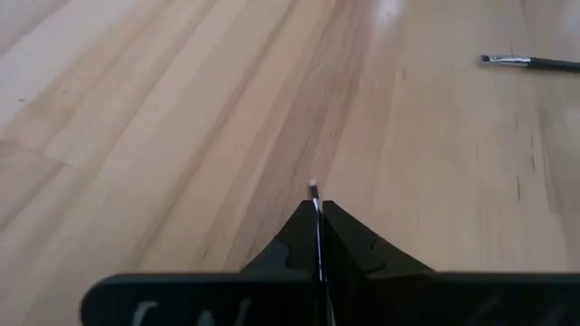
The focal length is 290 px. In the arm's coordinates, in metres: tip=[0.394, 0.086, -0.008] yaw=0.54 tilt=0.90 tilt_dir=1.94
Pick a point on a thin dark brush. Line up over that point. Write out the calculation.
Thin dark brush: at (314, 192)
Going straight down, the gripper lands at: (319, 216)
Error right in the picture ≈ -0.002 m
Error up in the picture ≈ 0.010 m
Picture right, in the arm's axes = (cos(yaw), sin(yaw)) = (cos(0.54), sin(0.54)) = (0.858, 0.514)
Picture up, in the arm's axes = (-sin(yaw), cos(yaw)) = (-0.514, 0.858)
Move = error right * picture right + error up * picture up = -0.002 * (0.858, 0.514) + 0.010 * (-0.514, 0.858) = (-0.007, 0.008) m
Target = tip + move = (0.394, 0.086) + (-0.007, 0.008) = (0.387, 0.094) m
Distance to move = sqrt((-0.007)^2 + 0.008^2) = 0.011 m
Already lined up (within 0.02 m)? 0.011 < 0.02, so yes
